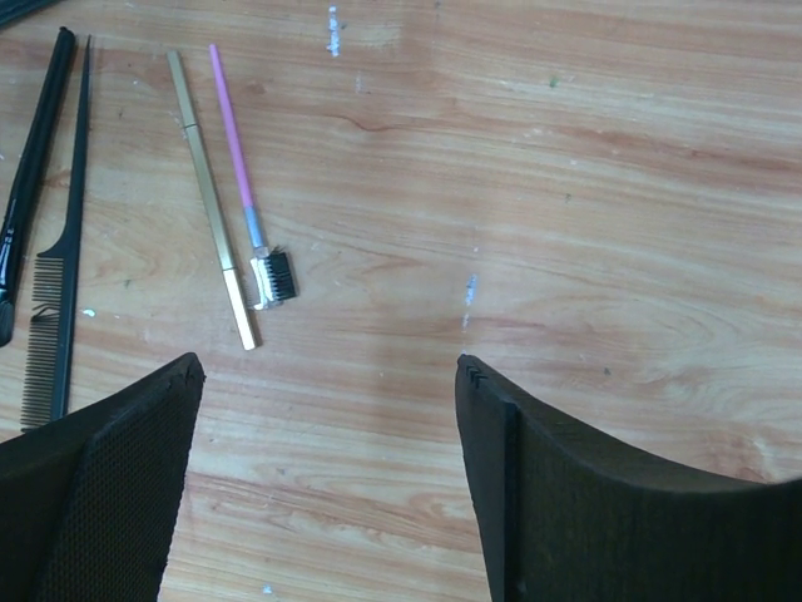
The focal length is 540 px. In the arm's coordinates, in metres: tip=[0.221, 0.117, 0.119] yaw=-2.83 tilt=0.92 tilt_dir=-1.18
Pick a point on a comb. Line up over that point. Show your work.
Comb: at (48, 379)
Spot straight below the gripper: (364, 350)
Error right in the image ≈ -0.163 m
Error up in the image ≈ -0.016 m
Image right, in the arm's axes = (cos(yaw), sin(yaw)) = (cos(-2.83), sin(-2.83)) = (-0.952, -0.307)
Image up, in the arm's axes = (-sin(yaw), cos(yaw)) = (0.307, -0.952)
Move = error right * image right + error up * image up = -0.163 * (-0.952, -0.307) + (-0.016) * (0.307, -0.952) = (0.150, 0.065) m
New position = tip + move = (0.221, 0.117) + (0.150, 0.065) = (0.371, 0.182) m
Length of the move = sqrt(0.150^2 + 0.065^2) = 0.163 m
Lined up before moving (within 0.02 m)? 0.163 >= 0.02, so no
